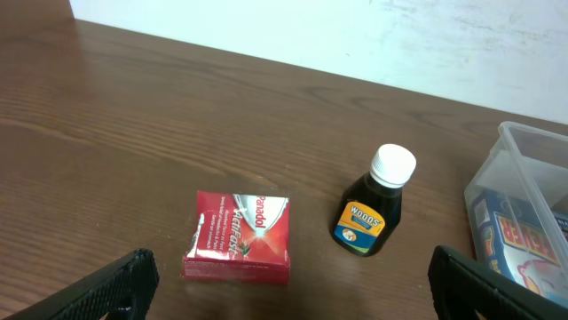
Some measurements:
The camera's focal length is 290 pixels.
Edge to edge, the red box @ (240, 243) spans 7.6 centimeters.
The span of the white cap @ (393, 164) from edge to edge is 3.0 centimeters.
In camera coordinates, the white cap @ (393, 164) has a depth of 21.4 centimeters.
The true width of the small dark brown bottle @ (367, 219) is 4.6 centimeters.
